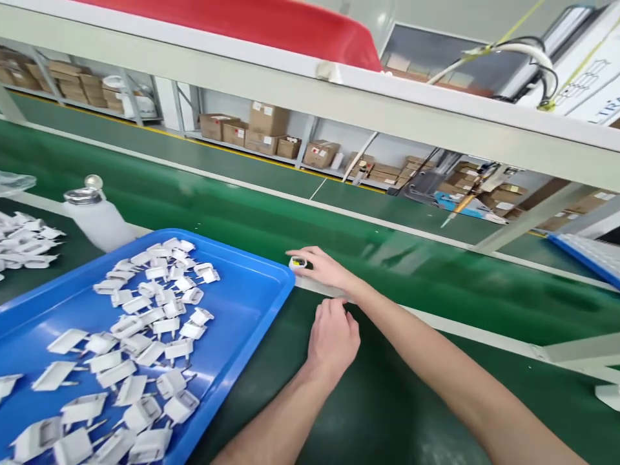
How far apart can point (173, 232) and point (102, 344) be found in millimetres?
273

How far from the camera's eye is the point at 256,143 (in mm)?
3031

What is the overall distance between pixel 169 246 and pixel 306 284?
31.8 centimetres

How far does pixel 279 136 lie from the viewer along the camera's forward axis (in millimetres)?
2886

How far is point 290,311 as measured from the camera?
0.406m

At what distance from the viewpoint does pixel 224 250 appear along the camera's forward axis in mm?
463

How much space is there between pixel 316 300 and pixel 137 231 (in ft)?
1.413

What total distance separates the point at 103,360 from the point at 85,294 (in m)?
0.159

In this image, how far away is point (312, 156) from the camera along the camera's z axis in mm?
3059

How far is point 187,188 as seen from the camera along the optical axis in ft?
2.799

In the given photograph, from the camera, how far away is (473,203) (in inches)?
48.52

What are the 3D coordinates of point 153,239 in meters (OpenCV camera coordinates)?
(-0.339, 0.020, 0.448)

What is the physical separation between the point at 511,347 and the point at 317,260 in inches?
18.34

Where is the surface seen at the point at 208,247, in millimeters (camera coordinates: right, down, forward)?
(-228, 46, 467)

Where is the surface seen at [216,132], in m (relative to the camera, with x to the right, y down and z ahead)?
(-1.364, -1.919, 3.006)

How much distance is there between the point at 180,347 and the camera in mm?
299

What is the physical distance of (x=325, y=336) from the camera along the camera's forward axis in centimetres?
32.7

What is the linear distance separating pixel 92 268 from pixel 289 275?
0.346 m
